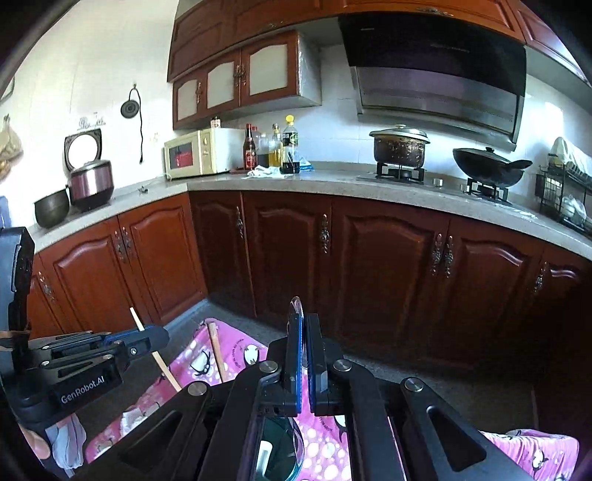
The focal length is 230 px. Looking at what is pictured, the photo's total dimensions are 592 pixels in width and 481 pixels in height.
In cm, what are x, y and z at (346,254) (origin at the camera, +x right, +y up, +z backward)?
(17.2, 3.3, -80.6)

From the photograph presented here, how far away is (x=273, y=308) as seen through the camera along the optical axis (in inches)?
44.23

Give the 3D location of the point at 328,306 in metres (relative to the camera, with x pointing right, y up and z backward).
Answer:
(0.126, -0.181, -0.948)

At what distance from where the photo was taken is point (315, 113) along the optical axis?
1.126 meters

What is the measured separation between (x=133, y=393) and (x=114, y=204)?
0.883 m

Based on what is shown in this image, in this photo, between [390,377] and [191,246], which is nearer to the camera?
[390,377]

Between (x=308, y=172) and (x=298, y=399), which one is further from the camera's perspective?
(x=308, y=172)

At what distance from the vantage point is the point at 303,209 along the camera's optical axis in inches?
31.93

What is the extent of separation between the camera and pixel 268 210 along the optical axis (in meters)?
0.886

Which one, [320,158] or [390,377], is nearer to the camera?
[390,377]

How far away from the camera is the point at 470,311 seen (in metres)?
0.639

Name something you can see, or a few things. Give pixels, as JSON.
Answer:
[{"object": "cup", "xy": [278, 451]}]

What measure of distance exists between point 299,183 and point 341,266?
33.8 centimetres

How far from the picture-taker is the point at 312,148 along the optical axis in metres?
1.232

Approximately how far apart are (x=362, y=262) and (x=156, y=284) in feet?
3.254

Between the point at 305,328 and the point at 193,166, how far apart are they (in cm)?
141.0

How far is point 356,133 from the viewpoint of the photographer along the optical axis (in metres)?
1.081

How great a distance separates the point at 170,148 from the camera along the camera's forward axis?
1.229 m
